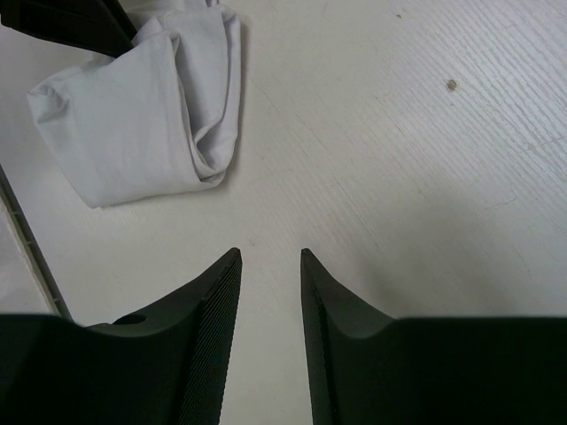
what's the real distance pixel (236, 375) to pixel (419, 69)
a: 7.1 cm
b: 14.2 cm
c: 28.5 cm
Answer: c: 28.5 cm
Check whether the distance from the camera to pixel (419, 69) is below 9 cm.
a: No
b: Yes
Answer: a: No
From where this photo was taken, how far away is pixel (487, 69)?
a: 31.3 cm
b: 19.4 cm
c: 12.0 cm
Answer: b: 19.4 cm
Between pixel (431, 282) and pixel (236, 375), which is further from where the shot was taken?
a: pixel (236, 375)
b: pixel (431, 282)
Answer: a: pixel (236, 375)
Which of pixel (281, 126) or pixel (513, 279) is the shorter distance from the camera?
a: pixel (281, 126)
b: pixel (513, 279)
Answer: b: pixel (513, 279)
